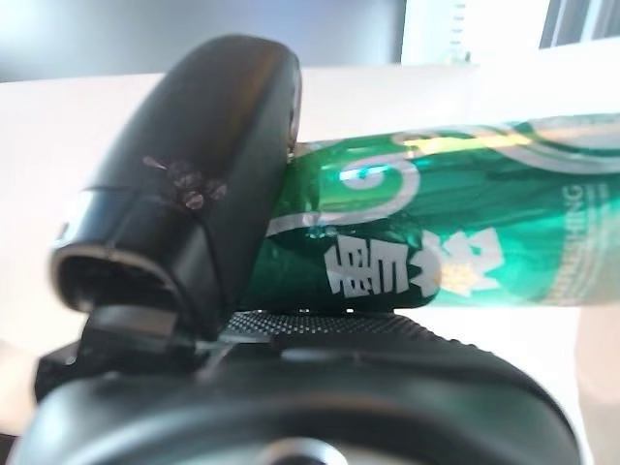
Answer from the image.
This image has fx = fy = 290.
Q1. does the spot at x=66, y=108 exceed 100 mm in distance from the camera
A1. Yep.

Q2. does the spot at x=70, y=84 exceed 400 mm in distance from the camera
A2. Nope.

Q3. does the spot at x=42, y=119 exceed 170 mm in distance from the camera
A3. Yep.

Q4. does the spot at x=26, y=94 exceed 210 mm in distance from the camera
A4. Yep.

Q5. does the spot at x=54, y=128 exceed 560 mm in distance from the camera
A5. Nope.

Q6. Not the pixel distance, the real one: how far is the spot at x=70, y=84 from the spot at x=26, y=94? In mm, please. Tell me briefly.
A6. 46 mm or so.

